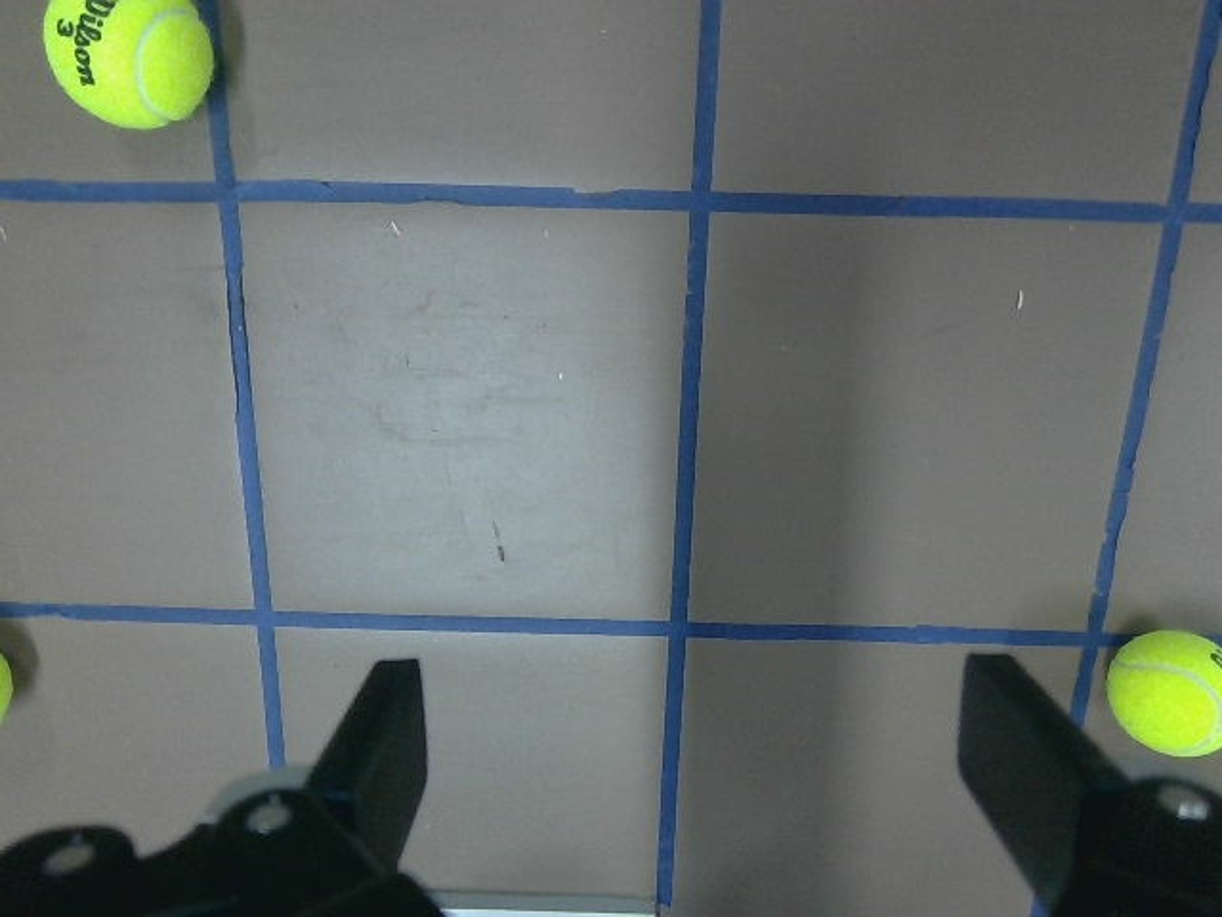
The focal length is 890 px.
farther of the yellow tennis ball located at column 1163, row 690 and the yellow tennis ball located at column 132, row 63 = yellow tennis ball located at column 1163, row 690
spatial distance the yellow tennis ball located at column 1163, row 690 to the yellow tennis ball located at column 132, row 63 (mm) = 571
